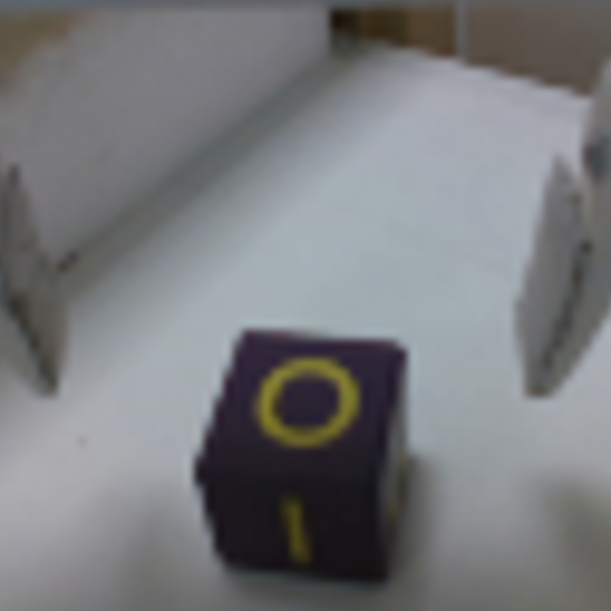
**Which object lies further away from the lens, the purple block near column 305, row 470 or the spot at pixel column 247, row 247?**
spot at pixel column 247, row 247

**Depth of the spot at pixel column 402, row 431 from the viewer (meters)? Digits only.**
0.196

**How far back from the lens is the spot at pixel column 218, row 499 (meters)? Digits only.**
0.179

**what depth is the spot at pixel column 276, row 402 at
Answer in meters. Digits only.**
0.179

**please estimate depth for the spot at pixel column 140, row 276
Answer in meters. Digits only.**
0.257

**Find the real distance, not the image one, between the spot at pixel column 509, row 208 and the purple block near column 305, row 470. Answer in meters. Digits only.**
0.121

